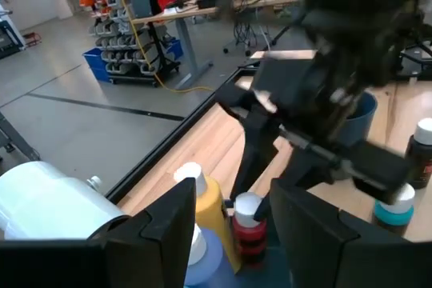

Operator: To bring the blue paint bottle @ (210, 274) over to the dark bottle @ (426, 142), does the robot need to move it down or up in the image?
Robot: Up.
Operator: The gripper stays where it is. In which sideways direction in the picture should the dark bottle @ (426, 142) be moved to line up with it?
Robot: Left.
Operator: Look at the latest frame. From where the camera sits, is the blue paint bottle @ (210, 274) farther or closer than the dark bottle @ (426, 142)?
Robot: Closer.
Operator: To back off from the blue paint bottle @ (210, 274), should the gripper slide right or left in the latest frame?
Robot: Right.
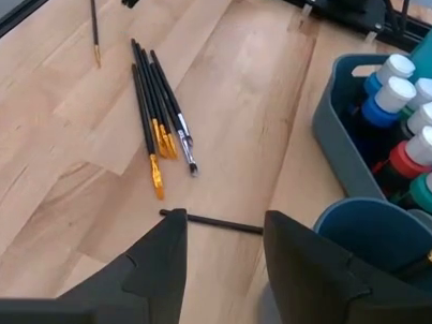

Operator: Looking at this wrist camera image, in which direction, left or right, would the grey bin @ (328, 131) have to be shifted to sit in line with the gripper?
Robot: Left.
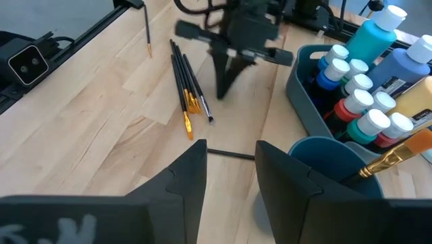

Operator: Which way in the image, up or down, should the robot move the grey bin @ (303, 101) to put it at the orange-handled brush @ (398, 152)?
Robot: Down.
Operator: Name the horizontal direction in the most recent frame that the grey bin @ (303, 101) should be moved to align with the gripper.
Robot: Left.
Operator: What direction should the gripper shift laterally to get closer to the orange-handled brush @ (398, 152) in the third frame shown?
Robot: Right.
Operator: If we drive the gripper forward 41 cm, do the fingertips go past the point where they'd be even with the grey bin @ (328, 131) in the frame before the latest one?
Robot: Yes.
